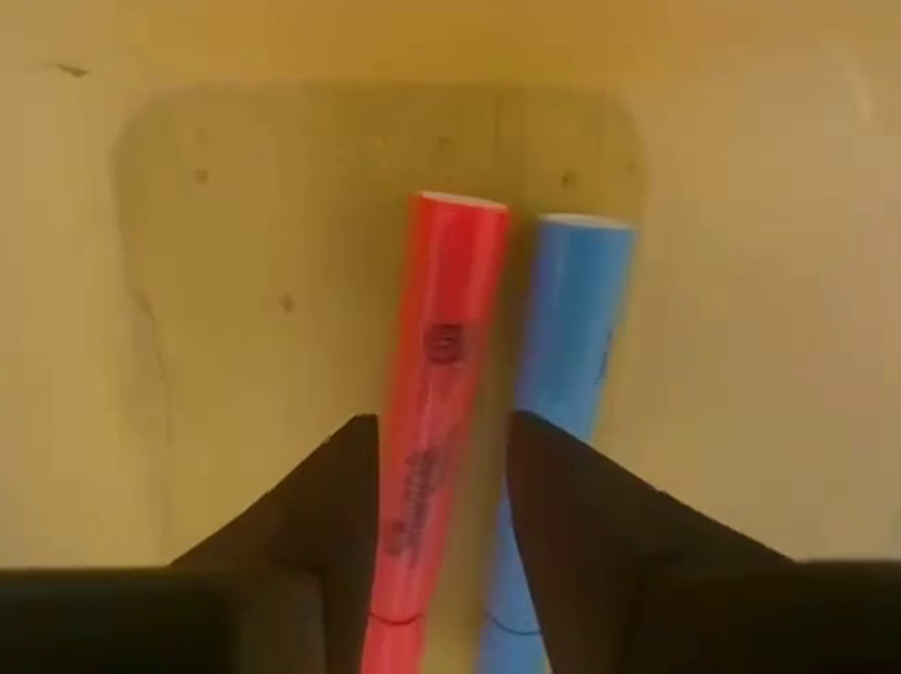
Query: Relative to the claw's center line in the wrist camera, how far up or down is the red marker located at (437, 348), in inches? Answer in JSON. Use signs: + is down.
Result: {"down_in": -0.5}
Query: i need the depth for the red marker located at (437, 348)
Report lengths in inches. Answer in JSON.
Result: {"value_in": 4.6}
